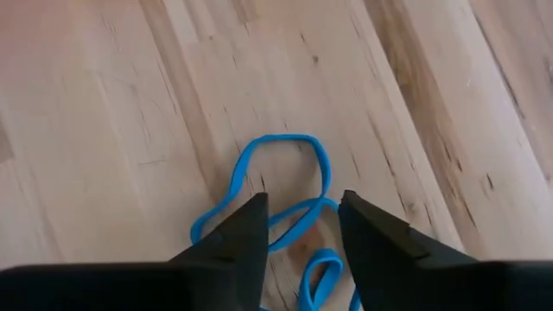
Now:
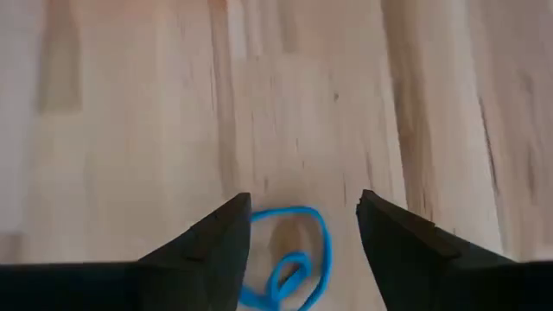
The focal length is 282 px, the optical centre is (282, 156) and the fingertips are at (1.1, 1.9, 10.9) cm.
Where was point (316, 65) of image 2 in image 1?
[283, 29]
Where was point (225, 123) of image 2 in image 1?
[194, 122]
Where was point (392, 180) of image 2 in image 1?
[403, 132]
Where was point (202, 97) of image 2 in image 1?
[158, 100]
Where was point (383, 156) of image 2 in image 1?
[386, 111]
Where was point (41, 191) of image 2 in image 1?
out of view
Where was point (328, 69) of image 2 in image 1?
[299, 30]
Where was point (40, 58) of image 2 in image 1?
out of view
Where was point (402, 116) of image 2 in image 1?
[395, 59]
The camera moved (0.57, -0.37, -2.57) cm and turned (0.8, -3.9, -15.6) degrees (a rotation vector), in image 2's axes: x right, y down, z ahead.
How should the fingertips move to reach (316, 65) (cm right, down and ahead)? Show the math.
In image 1: (283, 29)
Lens distortion: small
Without the rotation = (283, 29) rotated by (-0.8, 3.9, 15.6) degrees = (336, 40)
Parallax in y = 40 - 65 = -25 px
Pixels from centre = 40 - 156 = -116 px
Depth = (focal length * move down - pixels from centre * move ahead) / parallax = (282 * (-0.37) - (-116) * (-2.57)) / (-25) = (-104.34 - 298.12) / (-25) = -402.46 / (-25) = 16.1 cm
Right of the camera = (x - centre x) * depth / focal length = (316 - 282) * 16.1 / 282 = 1.9 cm
Down from the camera = (y - centre y) * depth / focal length = (65 - 156) * 16.1 / 282 = -5.2 cm
Offset = (right, down, depth) - fingertips = (1.9, -5.2, 16.1) - (1.1, 1.9, 10.9) = (0.8, -7.1, 5.2) cm
Would the fingertips close on that exact spot? no
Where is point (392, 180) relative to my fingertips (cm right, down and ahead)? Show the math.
In image 1: (403, 132)
Lens distortion: small
Without the rotation = (403, 132) rotated by (-0.8, 3.9, 15.6) degrees = (428, 172)
Parallax in x = 428 - 392 = 36 px
Pixels from centre = 428 - 282 = 146 px
Depth = (focal length * move right - pixels from centre * move ahead) / parallax = (282 * 0.57 - 146 * (-2.57)) / 36 = (160.74 - (-375.22)) / 36 = 535.96 / 36 = 14.9 cm
Right of the camera = (x - centre x) * depth / focal length = (392 - 282) * 14.9 / 282 = 5.8 cm
Down from the camera = (y - centre y) * depth / focal length = (180 - 156) * 14.9 / 282 = 1.3 cm
Offset = (right, down, depth) - fingertips = (5.8, 1.3, 14.9) - (1.1, 1.9, 10.9) = (4.7, -0.6, 4.0) cm
Would the fingertips close on that exact spot? no
